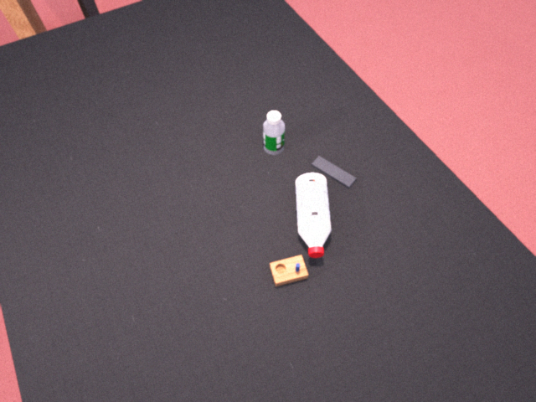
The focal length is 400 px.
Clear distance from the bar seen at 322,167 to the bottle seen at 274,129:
8.1 cm
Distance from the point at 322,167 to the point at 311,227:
19.8 cm
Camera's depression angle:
59°
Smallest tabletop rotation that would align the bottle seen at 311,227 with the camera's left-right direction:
90°
